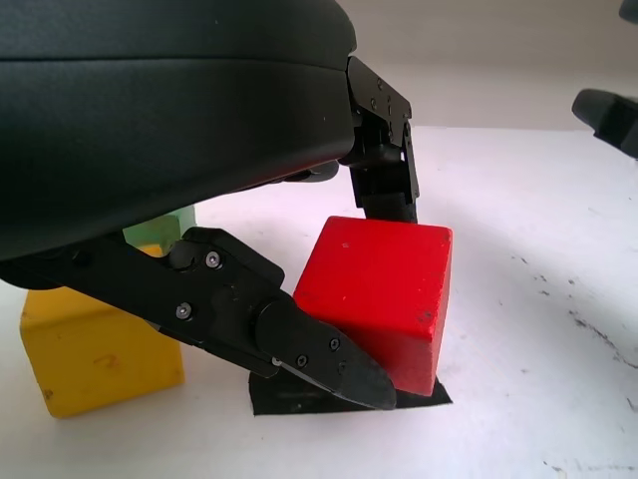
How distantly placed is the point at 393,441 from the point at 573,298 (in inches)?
6.80

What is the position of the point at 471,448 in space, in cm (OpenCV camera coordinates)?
(6.2, 8.6, 15.6)

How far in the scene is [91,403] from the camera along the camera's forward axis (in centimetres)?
15.4

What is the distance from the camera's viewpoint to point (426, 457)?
151mm

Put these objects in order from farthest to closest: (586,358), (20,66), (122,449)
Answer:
(586,358) > (122,449) > (20,66)

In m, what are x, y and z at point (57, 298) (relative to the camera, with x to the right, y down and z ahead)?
(-0.097, 0.024, 0.145)

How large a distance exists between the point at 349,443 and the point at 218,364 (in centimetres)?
6.8

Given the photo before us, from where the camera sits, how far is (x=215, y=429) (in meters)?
0.152

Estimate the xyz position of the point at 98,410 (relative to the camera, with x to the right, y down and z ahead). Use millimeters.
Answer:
(-88, 70, 155)

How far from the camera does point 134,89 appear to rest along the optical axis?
0.050m

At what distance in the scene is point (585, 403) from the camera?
18.1 cm

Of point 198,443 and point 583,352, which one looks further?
point 583,352

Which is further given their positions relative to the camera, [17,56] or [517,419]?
[517,419]

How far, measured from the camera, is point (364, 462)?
14.7 centimetres

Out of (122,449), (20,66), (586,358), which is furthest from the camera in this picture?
(586,358)

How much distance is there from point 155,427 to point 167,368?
23 mm

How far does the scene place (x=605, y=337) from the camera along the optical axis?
22.3cm

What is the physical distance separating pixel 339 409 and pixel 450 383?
0.056m

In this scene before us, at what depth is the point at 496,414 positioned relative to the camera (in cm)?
17.2

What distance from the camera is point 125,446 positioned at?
0.472 feet

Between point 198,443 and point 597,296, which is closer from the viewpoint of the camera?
point 198,443

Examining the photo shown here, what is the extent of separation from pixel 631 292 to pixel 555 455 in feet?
0.545

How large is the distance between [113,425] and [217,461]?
4.5 centimetres
